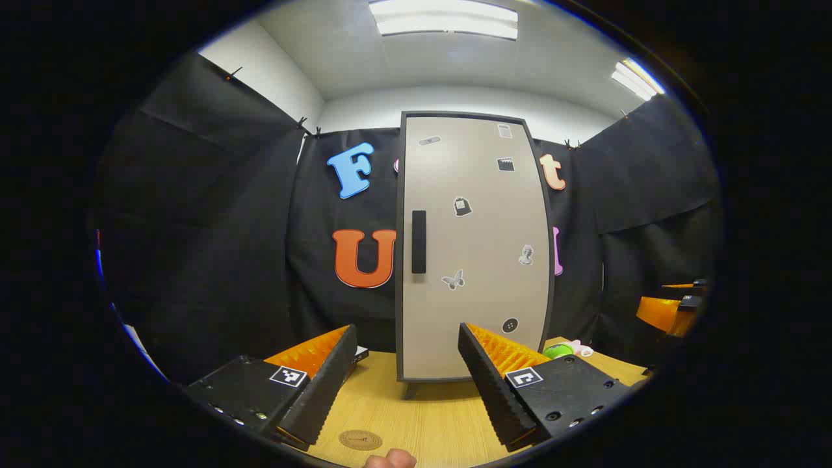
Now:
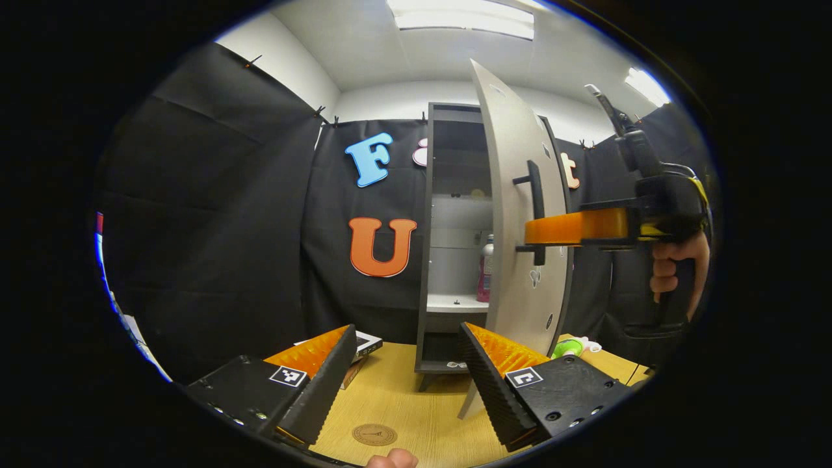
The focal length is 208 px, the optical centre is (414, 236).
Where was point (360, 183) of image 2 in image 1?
[342, 195]
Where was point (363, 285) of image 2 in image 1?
[348, 296]
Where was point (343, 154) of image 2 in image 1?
[325, 165]
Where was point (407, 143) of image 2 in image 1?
[388, 153]
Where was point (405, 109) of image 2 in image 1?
[387, 117]
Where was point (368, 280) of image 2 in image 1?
[354, 291]
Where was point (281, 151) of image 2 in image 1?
[264, 164]
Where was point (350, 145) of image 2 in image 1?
[332, 157]
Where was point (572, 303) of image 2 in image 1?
[561, 306]
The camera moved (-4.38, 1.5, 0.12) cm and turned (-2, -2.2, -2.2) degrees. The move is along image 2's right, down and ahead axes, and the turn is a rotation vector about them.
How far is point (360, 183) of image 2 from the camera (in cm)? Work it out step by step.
Same point in image 1: (342, 195)
Lens distortion: too large to triangulate
Estimated depth: about 97.6 cm
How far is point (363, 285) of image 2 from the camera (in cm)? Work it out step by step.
Same point in image 1: (348, 296)
Lens distortion: too large to triangulate
Estimated depth: about 86.8 cm
